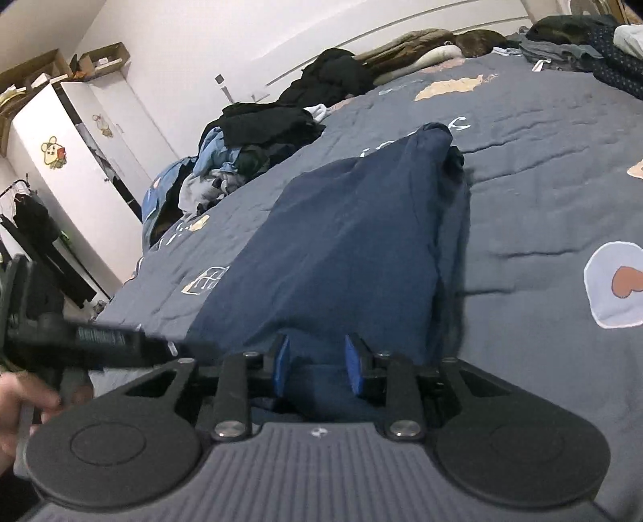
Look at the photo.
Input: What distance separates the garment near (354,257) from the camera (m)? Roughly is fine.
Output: In this image, the depth of the garment near (354,257) is roughly 0.17 meters.
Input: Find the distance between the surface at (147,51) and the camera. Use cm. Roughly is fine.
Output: The surface at (147,51) is at a depth of 166 centimeters.
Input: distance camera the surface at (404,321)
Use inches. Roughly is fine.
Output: The distance between the lens and the surface at (404,321) is 5 inches.
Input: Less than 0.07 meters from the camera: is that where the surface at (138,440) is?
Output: Yes
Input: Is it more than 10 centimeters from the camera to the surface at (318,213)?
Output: Yes
